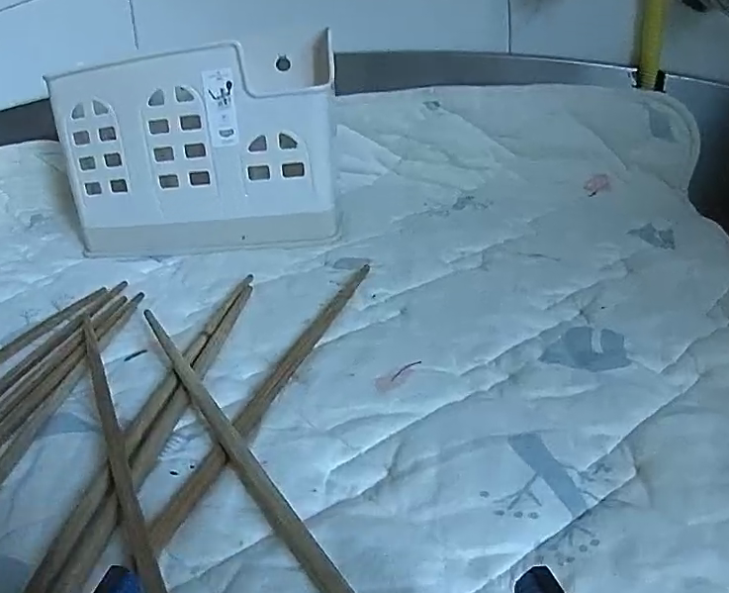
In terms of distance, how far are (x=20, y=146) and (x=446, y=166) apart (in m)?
0.406

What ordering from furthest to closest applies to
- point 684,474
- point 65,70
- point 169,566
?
point 65,70
point 684,474
point 169,566

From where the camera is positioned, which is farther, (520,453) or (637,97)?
(637,97)

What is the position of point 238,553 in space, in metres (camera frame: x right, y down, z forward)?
(-0.041, 0.083, 0.183)

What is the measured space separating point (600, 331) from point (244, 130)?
241 millimetres

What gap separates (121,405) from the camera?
259 millimetres

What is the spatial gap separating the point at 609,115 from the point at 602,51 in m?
0.065

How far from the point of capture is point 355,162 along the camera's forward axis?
516 millimetres

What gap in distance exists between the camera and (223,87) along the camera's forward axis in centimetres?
35.8

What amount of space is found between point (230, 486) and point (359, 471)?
0.156ft

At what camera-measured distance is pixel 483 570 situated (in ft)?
0.567

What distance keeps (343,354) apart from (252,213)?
0.155 metres

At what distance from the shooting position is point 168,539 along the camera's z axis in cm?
18.9

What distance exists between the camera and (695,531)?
17.9cm

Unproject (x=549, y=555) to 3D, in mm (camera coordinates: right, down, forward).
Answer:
(61, 80, 176)

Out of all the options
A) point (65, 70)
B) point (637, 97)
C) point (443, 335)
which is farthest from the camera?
point (637, 97)

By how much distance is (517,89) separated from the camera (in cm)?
47.4

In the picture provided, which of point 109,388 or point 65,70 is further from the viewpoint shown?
point 65,70

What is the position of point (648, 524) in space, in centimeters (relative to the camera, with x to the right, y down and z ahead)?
(10.0, 7.4, 18.4)

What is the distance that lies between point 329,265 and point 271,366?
0.365 ft

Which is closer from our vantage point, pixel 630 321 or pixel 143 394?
pixel 143 394

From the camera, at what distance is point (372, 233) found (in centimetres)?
42.1

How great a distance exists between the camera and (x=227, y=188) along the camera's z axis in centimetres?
39.1
